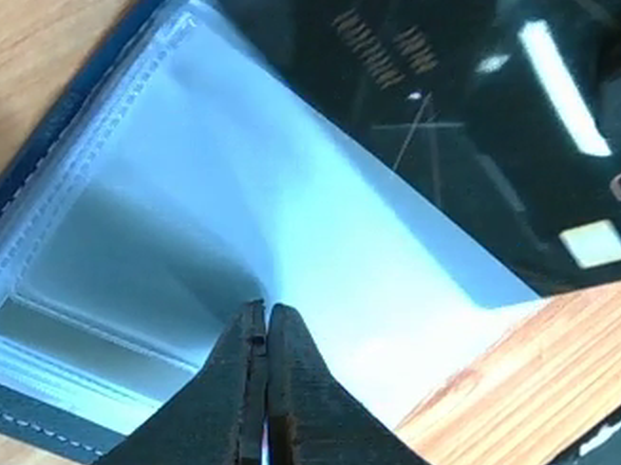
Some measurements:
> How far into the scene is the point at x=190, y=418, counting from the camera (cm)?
Approximately 9.2 cm.
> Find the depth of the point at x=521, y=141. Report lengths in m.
Approximately 0.130 m.
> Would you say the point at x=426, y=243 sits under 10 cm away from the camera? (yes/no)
No.
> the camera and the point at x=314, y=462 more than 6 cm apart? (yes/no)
Yes.
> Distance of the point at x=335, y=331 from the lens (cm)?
Approximately 16.4 cm.
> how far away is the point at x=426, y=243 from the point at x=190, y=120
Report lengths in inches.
Approximately 2.0 in.
